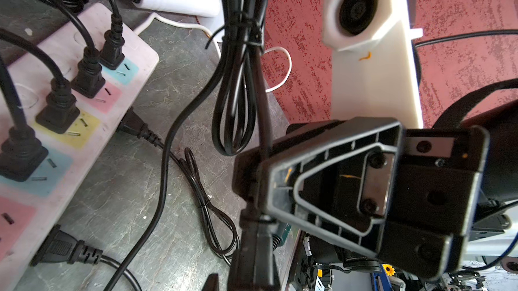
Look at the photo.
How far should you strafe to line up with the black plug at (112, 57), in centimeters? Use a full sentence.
The lateral shift required before the jaws line up with the black plug at (112, 57) is 12.6 cm to the left.
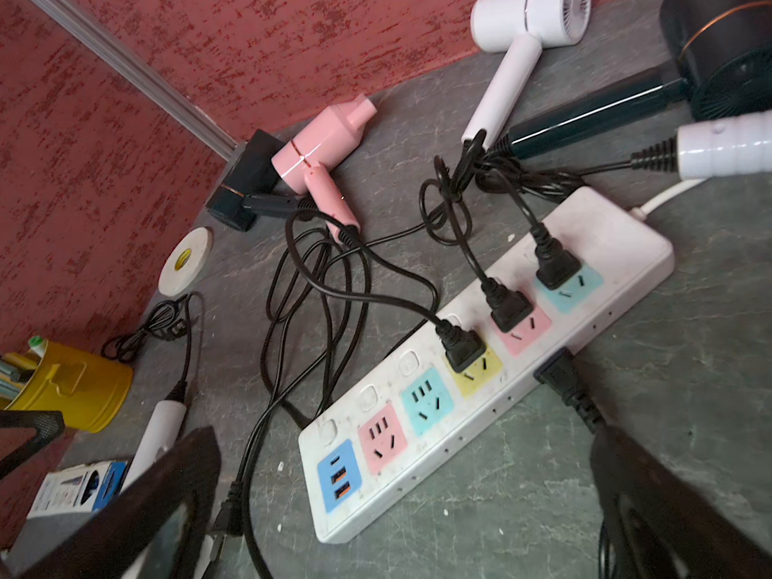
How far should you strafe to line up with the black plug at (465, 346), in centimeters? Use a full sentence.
The lateral shift required before the jaws line up with the black plug at (465, 346) is 4.0 cm to the right.
